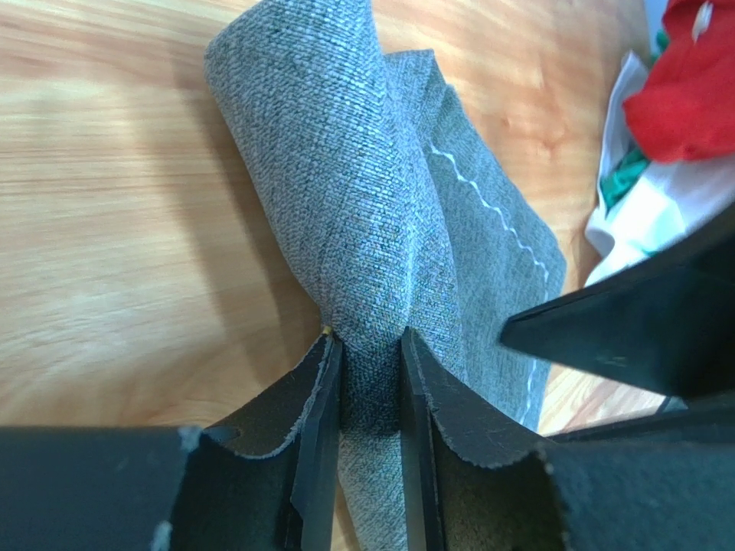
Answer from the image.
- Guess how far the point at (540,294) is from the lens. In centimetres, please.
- 27.2 centimetres.
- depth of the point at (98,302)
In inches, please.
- 4.8 inches.
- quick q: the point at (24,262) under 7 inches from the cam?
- Yes.
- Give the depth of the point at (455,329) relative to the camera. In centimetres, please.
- 16.6 centimetres.
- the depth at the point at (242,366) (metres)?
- 0.149 metres.
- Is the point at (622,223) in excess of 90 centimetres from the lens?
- No.
